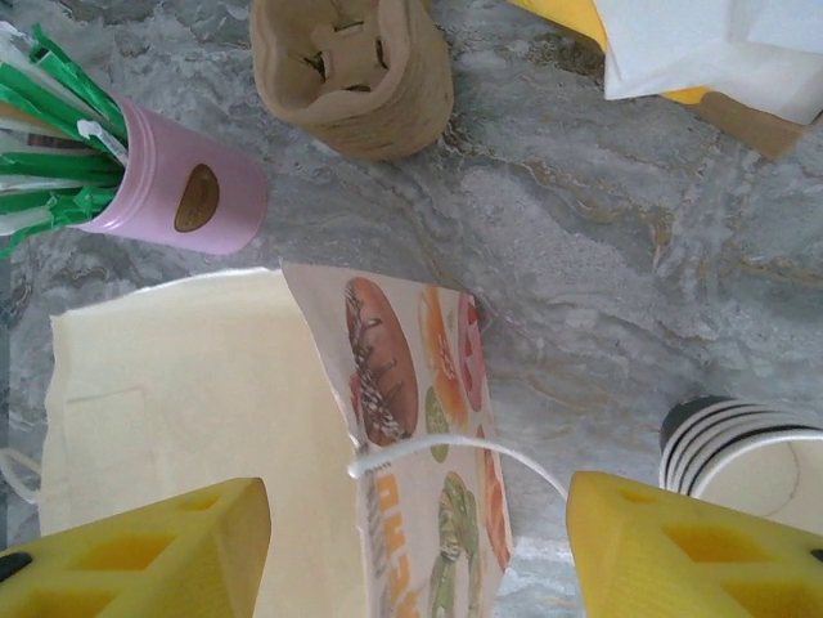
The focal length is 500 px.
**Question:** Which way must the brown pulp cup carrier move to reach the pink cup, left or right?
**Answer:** left

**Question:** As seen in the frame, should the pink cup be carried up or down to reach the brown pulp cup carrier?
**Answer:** up

